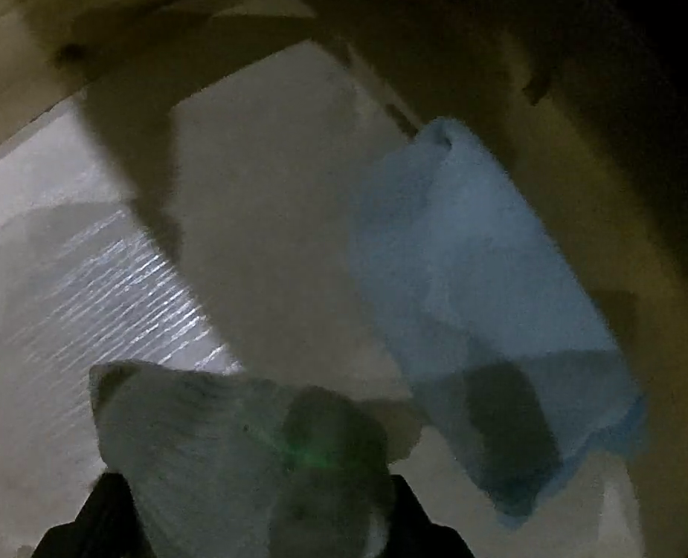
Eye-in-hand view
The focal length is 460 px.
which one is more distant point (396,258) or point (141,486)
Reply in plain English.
Of point (396,258) and point (141,486), the one with the larger depth is point (396,258).

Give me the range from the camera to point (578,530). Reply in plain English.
Point (578,530) is at a depth of 5.7 inches.

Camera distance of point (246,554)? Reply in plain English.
Looking through the camera, point (246,554) is about 3.5 inches away.

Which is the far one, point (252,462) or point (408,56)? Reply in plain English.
Of the pair point (252,462) and point (408,56), the one farther out is point (408,56).

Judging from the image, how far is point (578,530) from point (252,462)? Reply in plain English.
As the crow flies, point (578,530) to point (252,462) is 5.3 inches.

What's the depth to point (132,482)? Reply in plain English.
The estimated depth of point (132,482) from the camera is 3.9 inches.

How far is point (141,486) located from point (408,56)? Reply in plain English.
The real-world distance between point (141,486) and point (408,56) is approximately 7.0 inches.

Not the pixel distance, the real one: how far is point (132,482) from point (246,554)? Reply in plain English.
Measured in 3D, the distance from point (132,482) to point (246,554) is 1.4 inches.

